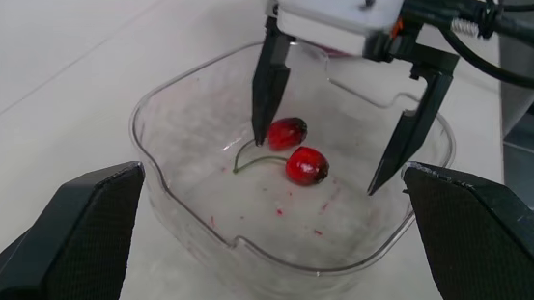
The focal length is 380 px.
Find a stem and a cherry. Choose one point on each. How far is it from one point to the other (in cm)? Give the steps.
Stem: pixel (269, 157), depth ~ 28.5 cm
Cherry: pixel (287, 131), depth ~ 28.3 cm
Difference in the image plane ~ 2.3 cm
Depth difference = 28.5 - 28.3 = 0.2 cm
Straight-line distance = sqrt(difference in the image plane**2 + depth difference**2) = sqrt(2.3**2 + 0.2**2) = 2.3 cm
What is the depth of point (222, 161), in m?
0.281
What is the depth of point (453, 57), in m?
0.176
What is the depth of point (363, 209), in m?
0.259
